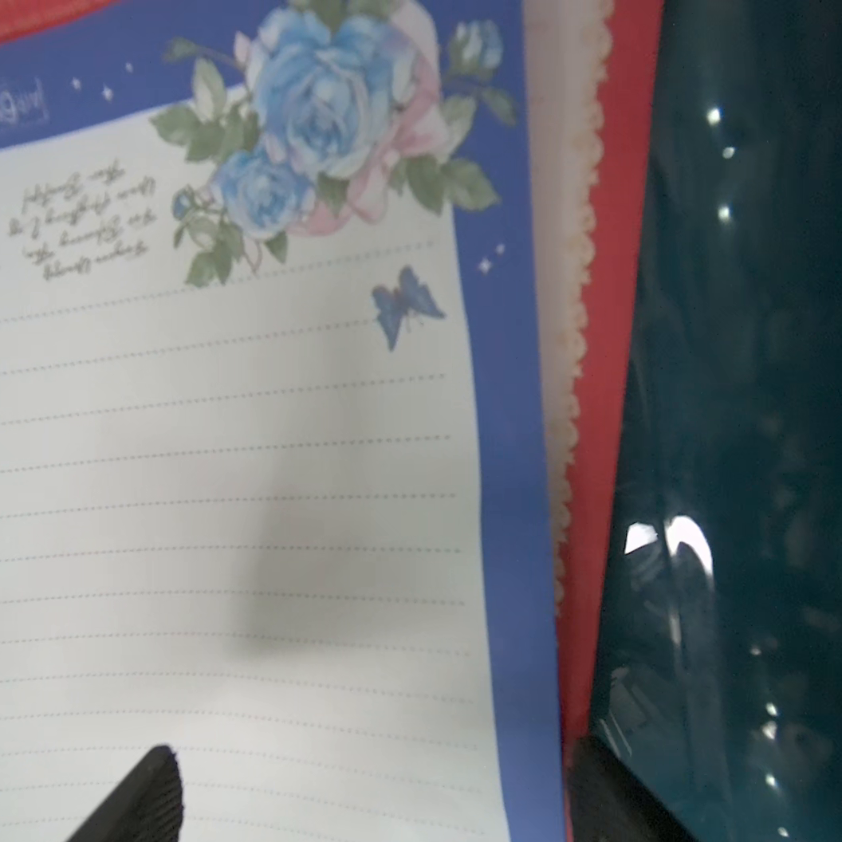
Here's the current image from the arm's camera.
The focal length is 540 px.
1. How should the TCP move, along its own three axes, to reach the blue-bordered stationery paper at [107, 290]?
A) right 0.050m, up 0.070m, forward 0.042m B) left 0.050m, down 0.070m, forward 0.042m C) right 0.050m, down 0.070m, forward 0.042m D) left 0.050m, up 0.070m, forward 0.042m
D
